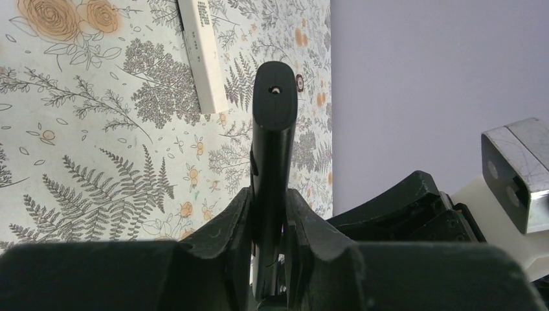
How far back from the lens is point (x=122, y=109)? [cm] 26.1
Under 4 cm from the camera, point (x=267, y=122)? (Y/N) N
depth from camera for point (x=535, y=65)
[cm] 63.6
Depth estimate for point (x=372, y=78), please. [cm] 81.1
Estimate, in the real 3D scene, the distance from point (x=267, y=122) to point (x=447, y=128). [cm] 79.3
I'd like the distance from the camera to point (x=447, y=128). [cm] 72.8
